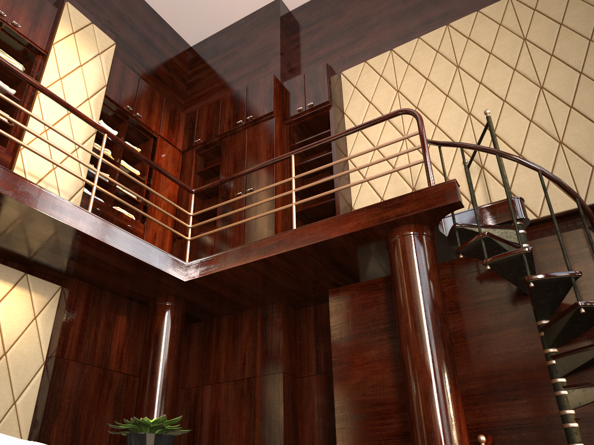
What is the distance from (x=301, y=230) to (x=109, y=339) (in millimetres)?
1804

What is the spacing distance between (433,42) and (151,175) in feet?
10.8

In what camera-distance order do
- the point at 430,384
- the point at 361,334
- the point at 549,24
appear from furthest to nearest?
the point at 549,24
the point at 361,334
the point at 430,384

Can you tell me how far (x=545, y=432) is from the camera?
279 cm

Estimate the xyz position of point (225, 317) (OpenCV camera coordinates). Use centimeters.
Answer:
(-66, 88, 475)

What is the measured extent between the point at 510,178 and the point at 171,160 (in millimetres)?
3450

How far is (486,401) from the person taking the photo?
3009 mm

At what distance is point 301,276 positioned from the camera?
4.03 meters

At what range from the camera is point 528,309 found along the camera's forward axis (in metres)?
3.10

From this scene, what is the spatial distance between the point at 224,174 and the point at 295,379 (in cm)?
221

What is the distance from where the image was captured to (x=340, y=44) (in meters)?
5.95

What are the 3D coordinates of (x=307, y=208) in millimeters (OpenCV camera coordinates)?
(100, -128, 4817)

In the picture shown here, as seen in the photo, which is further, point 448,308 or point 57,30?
point 57,30

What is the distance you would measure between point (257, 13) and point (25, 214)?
4.61 m

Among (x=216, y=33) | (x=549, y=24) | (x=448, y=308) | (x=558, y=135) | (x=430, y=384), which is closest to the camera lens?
(x=430, y=384)

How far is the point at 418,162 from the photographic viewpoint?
11.2 feet

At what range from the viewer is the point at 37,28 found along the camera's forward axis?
4.53m

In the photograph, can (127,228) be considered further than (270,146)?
No

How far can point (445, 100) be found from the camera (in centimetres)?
480

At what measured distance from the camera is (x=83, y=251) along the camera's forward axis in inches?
141

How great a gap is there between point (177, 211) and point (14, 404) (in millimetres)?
2487

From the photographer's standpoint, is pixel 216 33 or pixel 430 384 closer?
pixel 430 384

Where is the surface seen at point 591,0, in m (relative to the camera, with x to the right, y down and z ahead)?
(2.52, -1.90, 4.41)
